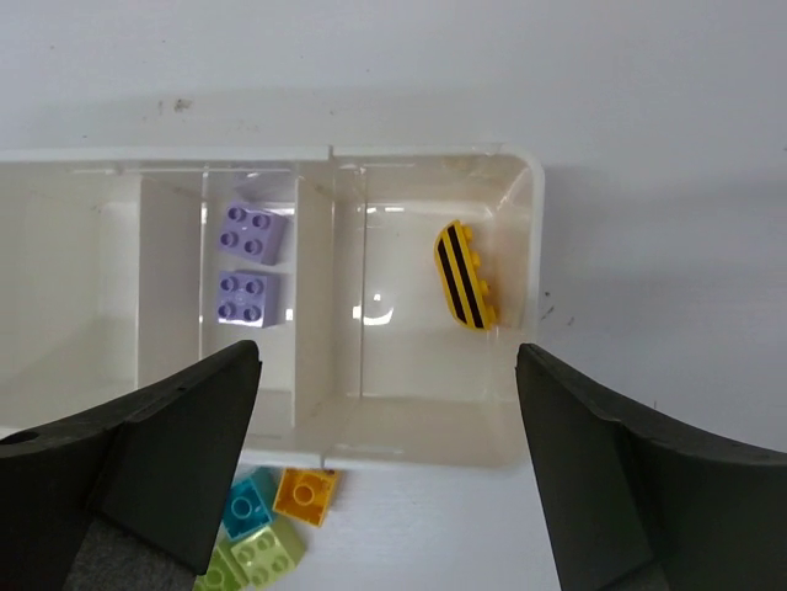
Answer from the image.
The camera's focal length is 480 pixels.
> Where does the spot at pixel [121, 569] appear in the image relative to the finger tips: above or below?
Below.
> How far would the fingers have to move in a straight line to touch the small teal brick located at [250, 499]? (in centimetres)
20.2 cm.
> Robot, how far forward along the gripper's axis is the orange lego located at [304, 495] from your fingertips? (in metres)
0.013 m.
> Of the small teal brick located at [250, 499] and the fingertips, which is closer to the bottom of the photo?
The small teal brick located at [250, 499].
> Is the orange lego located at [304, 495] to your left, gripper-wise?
Yep.
